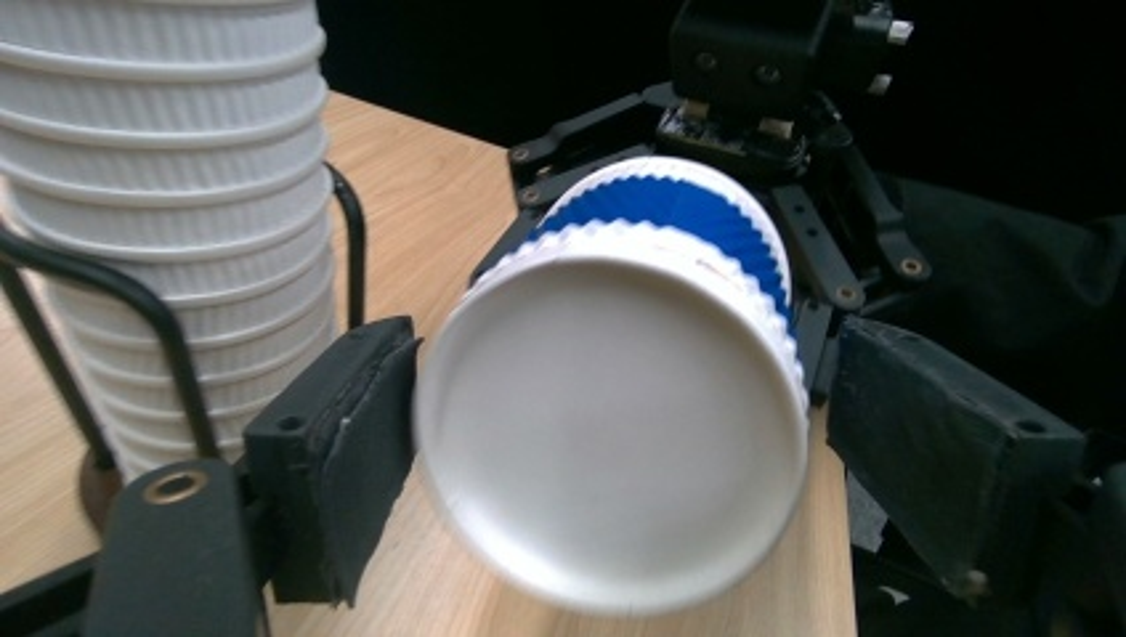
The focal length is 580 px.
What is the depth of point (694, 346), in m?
0.072
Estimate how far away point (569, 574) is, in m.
0.085
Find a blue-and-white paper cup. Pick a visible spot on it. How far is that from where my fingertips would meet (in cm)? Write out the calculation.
Where the fingertips would meet: pixel (613, 356), depth ≈ 11.4 cm
Blue-and-white paper cup: pixel (612, 428), depth ≈ 7.8 cm
Ahead = object depth − fingertip depth = 7.8 − 11.4 = -3.6 cm
Right of the fingertips ≈ -0.3 cm
Down from the fingertips ≈ 0.7 cm
Straight-line distance = √(ahead² + right² + down²) = √((-3.6)² + (-0.3)² + 0.7²) = 3.7 cm
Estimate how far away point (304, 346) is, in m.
0.187
